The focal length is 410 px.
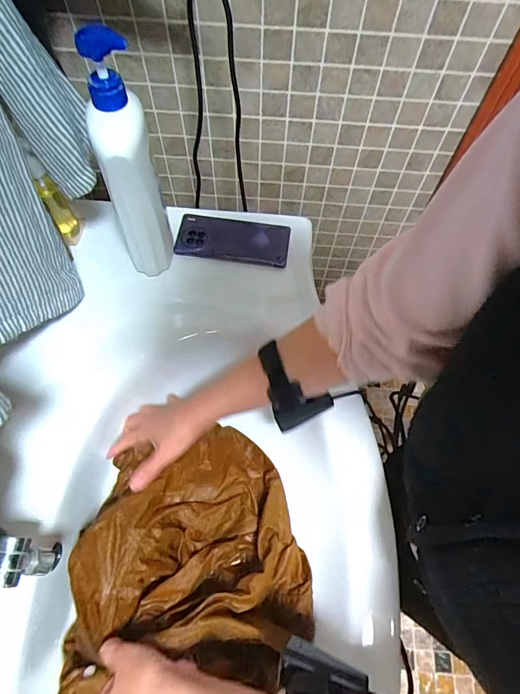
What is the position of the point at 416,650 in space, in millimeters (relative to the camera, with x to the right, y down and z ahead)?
(439, 854, 1151)

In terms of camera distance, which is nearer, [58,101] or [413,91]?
[58,101]

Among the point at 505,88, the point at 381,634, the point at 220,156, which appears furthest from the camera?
the point at 220,156

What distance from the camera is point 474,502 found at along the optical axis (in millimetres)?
307

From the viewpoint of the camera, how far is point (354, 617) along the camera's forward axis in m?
0.429

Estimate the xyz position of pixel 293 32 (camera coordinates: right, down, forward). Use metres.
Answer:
(0.044, -0.407, 0.529)

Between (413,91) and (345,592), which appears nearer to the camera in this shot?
(345,592)

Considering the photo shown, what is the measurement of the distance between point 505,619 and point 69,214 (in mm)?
672

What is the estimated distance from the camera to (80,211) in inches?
25.63

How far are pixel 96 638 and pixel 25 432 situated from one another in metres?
0.240

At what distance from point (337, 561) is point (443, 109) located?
637 millimetres

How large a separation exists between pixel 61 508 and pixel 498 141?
54.7 cm

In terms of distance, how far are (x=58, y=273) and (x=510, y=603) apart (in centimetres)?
53.8

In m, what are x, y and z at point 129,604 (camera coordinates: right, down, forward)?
(-0.139, 0.273, 0.435)

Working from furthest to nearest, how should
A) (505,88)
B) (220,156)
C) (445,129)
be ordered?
(220,156)
(445,129)
(505,88)

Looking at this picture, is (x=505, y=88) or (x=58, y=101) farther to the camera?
(x=505, y=88)

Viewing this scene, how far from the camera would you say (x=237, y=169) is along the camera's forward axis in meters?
0.727

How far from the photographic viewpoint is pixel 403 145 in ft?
2.175

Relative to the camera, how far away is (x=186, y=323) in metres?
0.559

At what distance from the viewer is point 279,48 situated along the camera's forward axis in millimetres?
547

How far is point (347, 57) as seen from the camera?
21.60 inches

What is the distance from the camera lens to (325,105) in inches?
23.98

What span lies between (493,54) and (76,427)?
738mm
